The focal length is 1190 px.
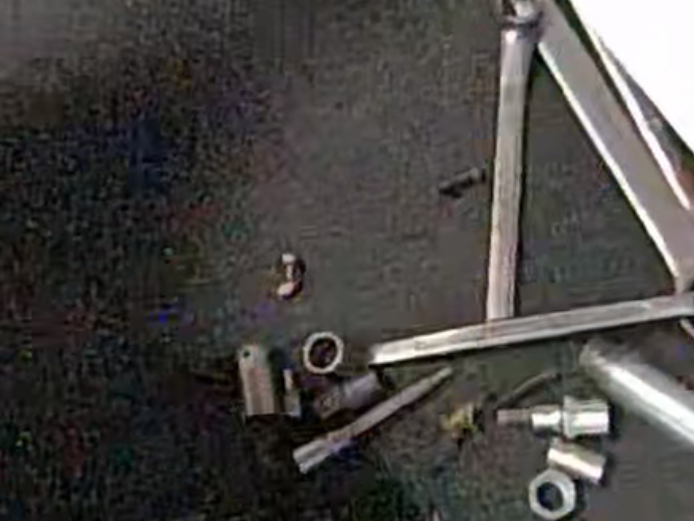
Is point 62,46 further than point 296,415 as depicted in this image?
Yes

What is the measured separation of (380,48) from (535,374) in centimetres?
21.0

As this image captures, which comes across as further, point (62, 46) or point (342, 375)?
point (62, 46)

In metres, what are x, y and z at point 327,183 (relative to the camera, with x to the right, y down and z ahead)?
(-0.010, -0.043, 0.655)

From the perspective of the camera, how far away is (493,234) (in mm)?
652

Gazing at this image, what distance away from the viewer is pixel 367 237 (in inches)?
25.57

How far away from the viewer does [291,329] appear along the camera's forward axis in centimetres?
61.9

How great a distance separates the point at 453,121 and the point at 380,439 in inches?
7.37

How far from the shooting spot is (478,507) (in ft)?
1.94

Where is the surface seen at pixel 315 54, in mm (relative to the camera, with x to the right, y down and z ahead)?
(-18, -119, 683)

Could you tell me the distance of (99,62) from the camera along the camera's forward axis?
68.3 cm

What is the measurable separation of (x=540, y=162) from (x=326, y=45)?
0.466ft

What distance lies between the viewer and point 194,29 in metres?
0.69

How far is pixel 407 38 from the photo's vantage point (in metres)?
0.68

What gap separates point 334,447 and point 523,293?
13.6cm

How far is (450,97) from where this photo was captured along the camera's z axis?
0.67 metres

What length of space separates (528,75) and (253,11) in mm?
165

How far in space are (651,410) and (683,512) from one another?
0.05 meters

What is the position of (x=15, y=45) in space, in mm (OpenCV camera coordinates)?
(-192, -125, 691)

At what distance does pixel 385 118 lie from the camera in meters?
0.67

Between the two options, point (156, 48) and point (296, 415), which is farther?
point (156, 48)
